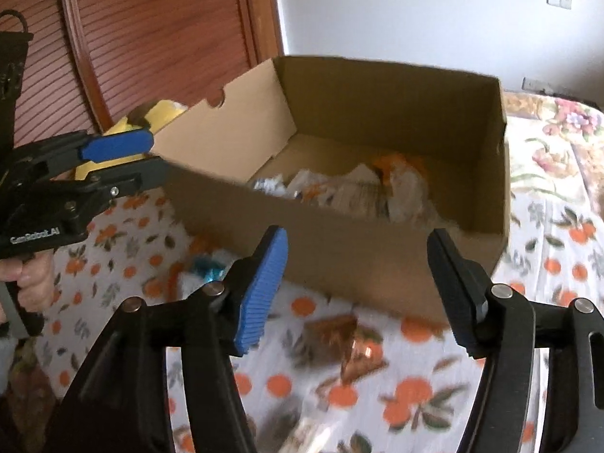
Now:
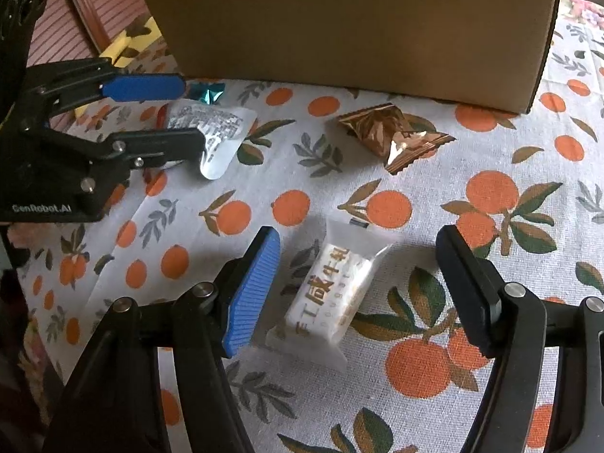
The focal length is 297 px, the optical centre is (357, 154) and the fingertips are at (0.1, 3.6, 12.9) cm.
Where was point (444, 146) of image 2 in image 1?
[386, 356]
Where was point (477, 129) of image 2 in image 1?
[414, 340]
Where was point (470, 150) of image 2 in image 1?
[404, 359]
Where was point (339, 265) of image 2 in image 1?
[308, 433]
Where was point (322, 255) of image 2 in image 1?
[299, 425]
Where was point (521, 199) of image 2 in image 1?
[433, 395]
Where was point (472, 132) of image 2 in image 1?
[410, 343]
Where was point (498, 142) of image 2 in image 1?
[427, 353]
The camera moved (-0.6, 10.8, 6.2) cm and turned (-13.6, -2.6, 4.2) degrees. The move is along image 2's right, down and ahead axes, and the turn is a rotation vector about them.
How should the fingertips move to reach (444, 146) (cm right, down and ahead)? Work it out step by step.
In image 1: (386, 356)
Lens distortion: too large to triangulate
Estimated depth ≈ 15.6 cm
Right of the camera = (x − centre x) × depth / focal length = (444 − 357) × 15.6 / 297 = 4.6 cm
Down from the camera = (y − centre y) × depth / focal length = (146 − 154) × 15.6 / 297 = -0.4 cm
From the fingertips = (right, down, depth) − fingertips = (4.6, -0.4, 15.6) − (0.1, 3.6, 12.9) = (4.5, -4.0, 2.7) cm
If I closed now, would that point be between the fingertips? no
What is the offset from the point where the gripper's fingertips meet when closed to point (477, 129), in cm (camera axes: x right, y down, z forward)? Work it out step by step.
In image 1: (414, 340)
Lens distortion: too large to triangulate
Estimated depth ≈ 16.1 cm
Right of the camera ≈ 6.9 cm
Down from the camera ≈ -1.4 cm
From the fingertips = (right, down, depth) − fingertips = (6.9, -1.4, 16.1) − (0.1, 3.6, 12.9) = (6.8, -5.0, 3.2) cm
If I closed now, would that point be between the fingertips? no
